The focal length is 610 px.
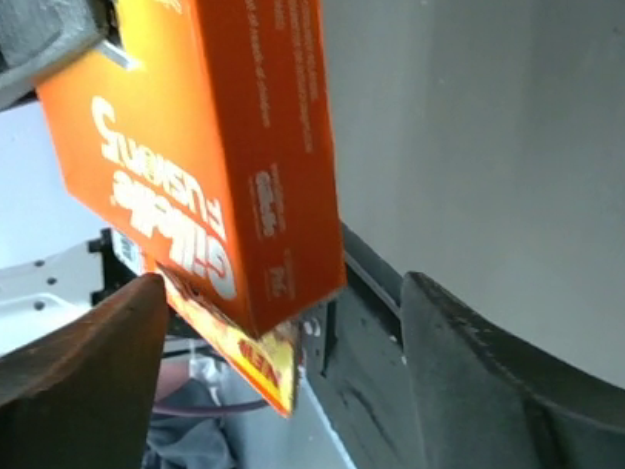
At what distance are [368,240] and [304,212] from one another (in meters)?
0.262

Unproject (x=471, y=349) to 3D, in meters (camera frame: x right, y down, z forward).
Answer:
(0.025, 0.018, 0.098)

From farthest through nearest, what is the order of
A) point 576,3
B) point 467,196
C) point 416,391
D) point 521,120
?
point 467,196 → point 521,120 → point 576,3 → point 416,391

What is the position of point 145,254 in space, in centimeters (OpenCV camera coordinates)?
(-4.1, 0.5, 14.8)

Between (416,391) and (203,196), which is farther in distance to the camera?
(416,391)

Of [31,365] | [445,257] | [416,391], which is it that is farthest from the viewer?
[445,257]

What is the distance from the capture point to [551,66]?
0.678 ft

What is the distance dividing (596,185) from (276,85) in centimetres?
13.8

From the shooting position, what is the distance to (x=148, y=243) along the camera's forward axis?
0.470 ft

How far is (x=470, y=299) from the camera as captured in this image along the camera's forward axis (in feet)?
0.894

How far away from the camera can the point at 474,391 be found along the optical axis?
0.095 metres

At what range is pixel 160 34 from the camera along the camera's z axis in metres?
0.098

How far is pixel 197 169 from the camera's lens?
0.106 metres

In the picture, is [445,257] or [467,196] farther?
[445,257]

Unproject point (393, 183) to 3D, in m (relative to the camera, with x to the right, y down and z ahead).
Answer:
(0.044, -0.028, 0.329)

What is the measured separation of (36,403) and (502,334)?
74mm

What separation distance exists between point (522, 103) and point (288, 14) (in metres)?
0.153

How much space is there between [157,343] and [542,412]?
9.2 centimetres

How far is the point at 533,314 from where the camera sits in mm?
233

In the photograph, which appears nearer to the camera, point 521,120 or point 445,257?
point 521,120

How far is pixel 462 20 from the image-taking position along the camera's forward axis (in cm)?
25.2

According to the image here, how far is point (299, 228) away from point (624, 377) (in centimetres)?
14.0

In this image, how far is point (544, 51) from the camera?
0.210 metres
